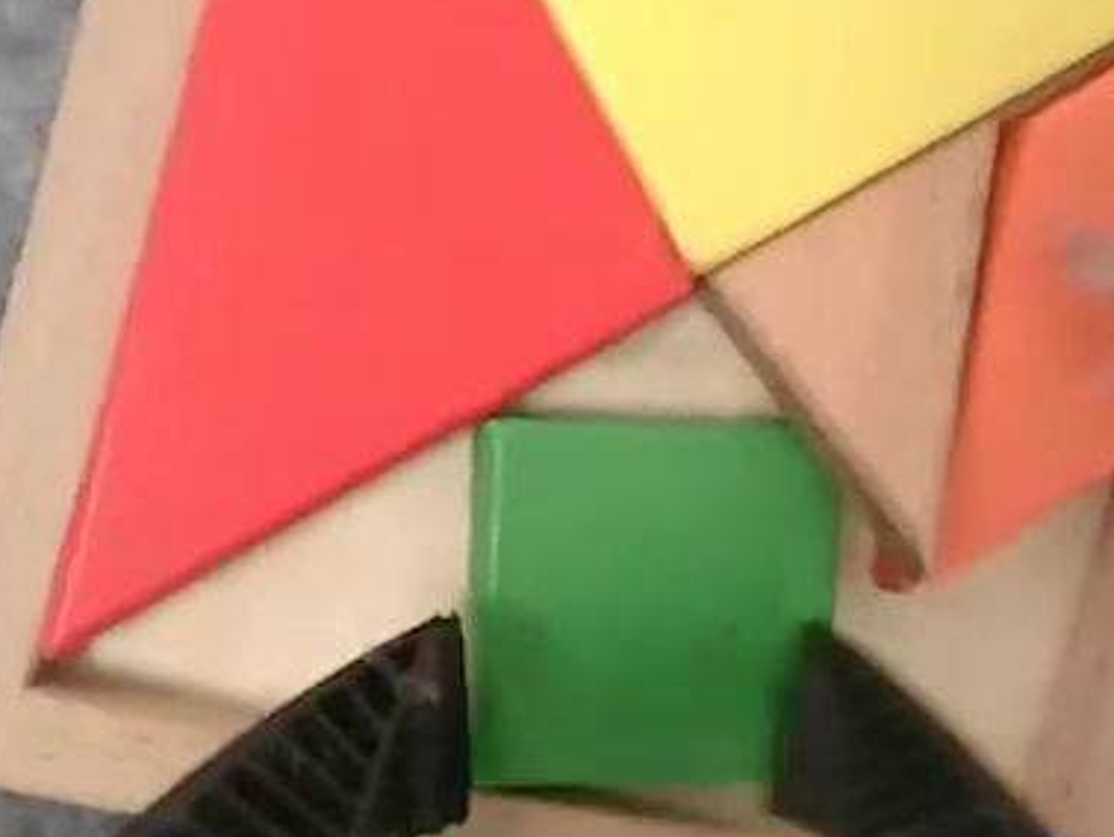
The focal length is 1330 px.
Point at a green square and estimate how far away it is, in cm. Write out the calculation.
Position in the image: (652, 599)
Endpoints: (649, 790), (653, 418)
Span in the image = √((653 − 649)² + (790 − 418)²) = 372 px
Real span ≈ 3.7 cm
Distance = focal length × real span / span in the image = 1330 × 3.7 / 372 = 13.2 cm
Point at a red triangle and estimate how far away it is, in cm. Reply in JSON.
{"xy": [343, 246], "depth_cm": 12.6}
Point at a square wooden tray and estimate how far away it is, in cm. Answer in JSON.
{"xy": [57, 334], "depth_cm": 12.5}
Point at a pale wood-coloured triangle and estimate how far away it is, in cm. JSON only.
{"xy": [859, 352], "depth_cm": 13.1}
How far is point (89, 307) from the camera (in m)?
0.125
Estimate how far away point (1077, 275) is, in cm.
13.3
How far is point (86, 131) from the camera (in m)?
0.125
